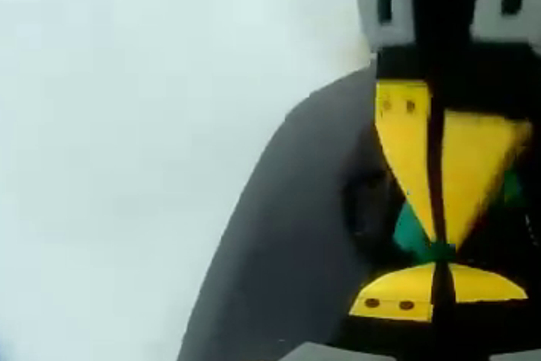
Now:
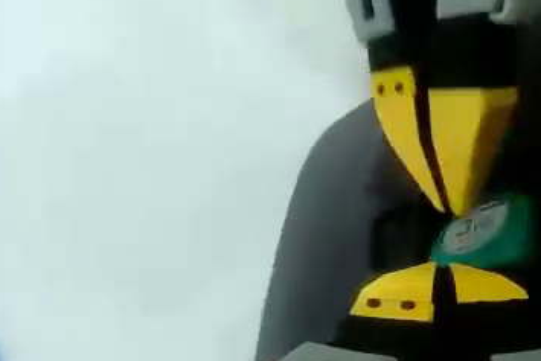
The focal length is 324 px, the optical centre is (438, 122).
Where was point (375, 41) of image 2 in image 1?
moved
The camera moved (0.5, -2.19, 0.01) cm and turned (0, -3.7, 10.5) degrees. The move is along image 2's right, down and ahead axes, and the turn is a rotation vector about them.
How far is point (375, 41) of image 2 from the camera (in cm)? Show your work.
Same point in image 1: it moved, so can't triangulate
Estimated depth ≈ 11.6 cm
